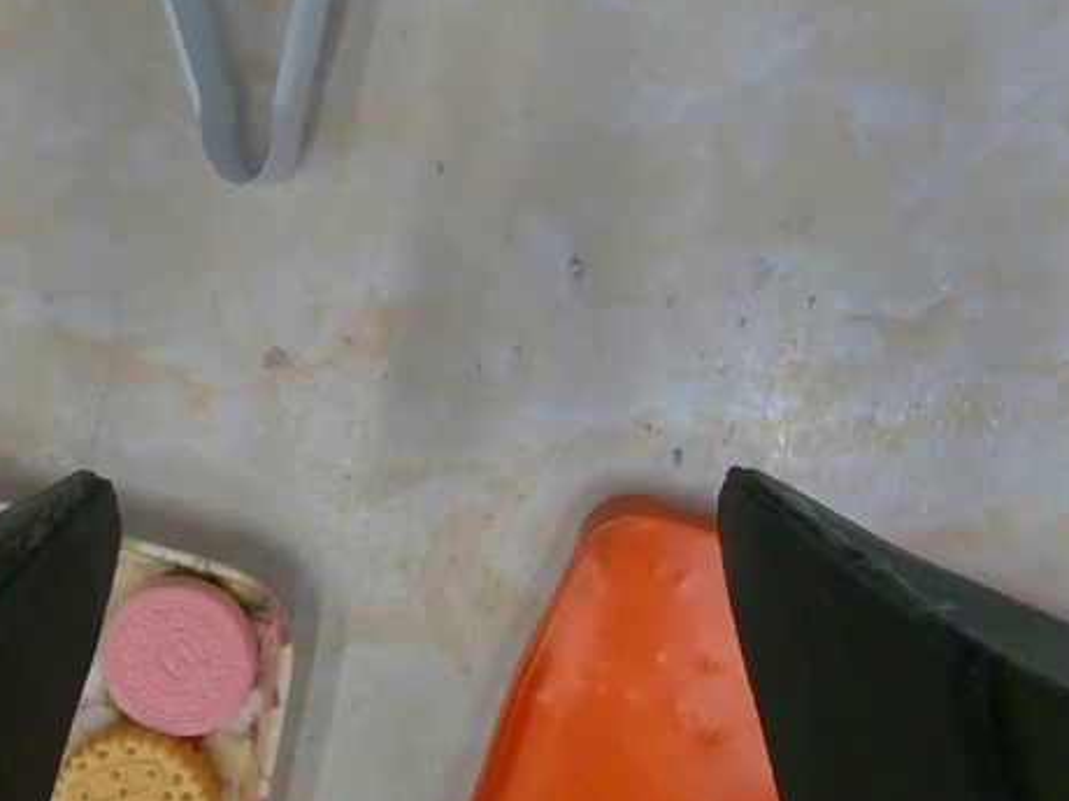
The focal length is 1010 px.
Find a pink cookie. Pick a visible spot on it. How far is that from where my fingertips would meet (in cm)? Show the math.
Where the fingertips would meet: pixel (417, 491), depth: about 14.9 cm
Pink cookie: pixel (180, 648), depth: about 27.9 cm
Ahead = object depth - fingertip depth = 27.9 - 14.9 = 13.0 cm
Right of the fingertips: about -7.0 cm
Down from the fingertips: about 6.2 cm
Distance = sqrt(ahead^2 + right^2 + down^2) = sqrt(13.0^2 + (-7.0)^2 + 6.2^2) = 16.0 cm
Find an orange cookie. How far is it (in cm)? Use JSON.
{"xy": [138, 776], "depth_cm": 28.1}
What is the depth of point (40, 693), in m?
0.118
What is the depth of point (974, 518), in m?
0.259
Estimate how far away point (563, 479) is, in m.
0.271
